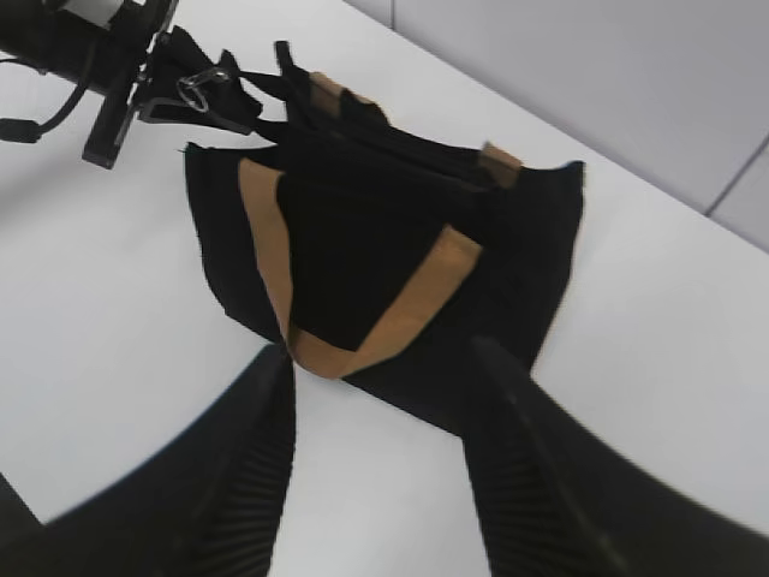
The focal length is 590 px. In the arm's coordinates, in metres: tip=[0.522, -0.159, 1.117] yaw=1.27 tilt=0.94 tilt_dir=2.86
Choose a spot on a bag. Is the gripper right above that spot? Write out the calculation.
Bag: at (362, 241)
Where the gripper would land: (387, 537)
Gap right in the image ≈ -0.012 m
Gap up in the image ≈ 0.149 m
Image right, in the arm's axes = (cos(yaw), sin(yaw)) = (cos(1.27), sin(1.27)) = (0.296, 0.955)
Image up, in the arm's axes = (-sin(yaw), cos(yaw)) = (-0.955, 0.296)
Move = gap right × image right + gap up × image up = -0.012 × (0.296, 0.955) + 0.149 × (-0.955, 0.296) = (-0.146, 0.033) m
New position = tip + move = (0.522, -0.159) + (-0.146, 0.033) = (0.376, -0.126) m
Length of the move = √((-0.146)² + 0.033²) = 0.150 m
Lined up (within 0.02 m)? 0.150 ≥ 0.02, so no
